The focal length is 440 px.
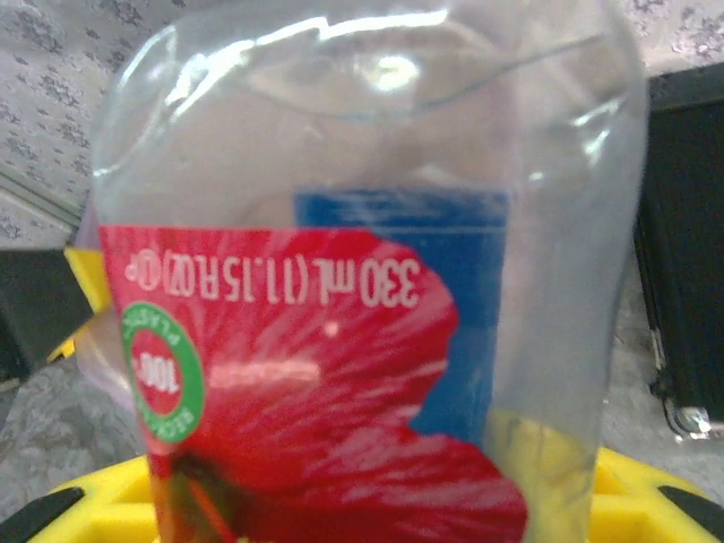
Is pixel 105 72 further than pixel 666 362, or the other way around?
pixel 105 72

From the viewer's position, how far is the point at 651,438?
36.7cm

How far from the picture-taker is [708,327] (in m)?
0.33

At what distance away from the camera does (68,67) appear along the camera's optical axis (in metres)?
0.50

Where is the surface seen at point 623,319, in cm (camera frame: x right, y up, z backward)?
(24.5, -4.5, -41.2)

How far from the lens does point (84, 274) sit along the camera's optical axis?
8.46 inches

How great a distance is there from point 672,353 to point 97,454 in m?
0.66

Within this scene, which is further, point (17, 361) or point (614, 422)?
point (614, 422)

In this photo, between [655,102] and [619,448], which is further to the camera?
[655,102]

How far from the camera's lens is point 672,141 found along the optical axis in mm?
401

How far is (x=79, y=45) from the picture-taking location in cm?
47.5

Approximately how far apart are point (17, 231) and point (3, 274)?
2.263 feet

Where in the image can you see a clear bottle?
(373, 226)

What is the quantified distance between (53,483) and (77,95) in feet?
1.65

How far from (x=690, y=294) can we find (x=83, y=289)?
41.7cm

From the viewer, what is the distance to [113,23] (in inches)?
17.49

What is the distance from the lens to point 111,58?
486 mm

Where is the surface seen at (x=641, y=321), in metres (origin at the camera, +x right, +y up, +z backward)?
(0.258, -0.046, -0.406)
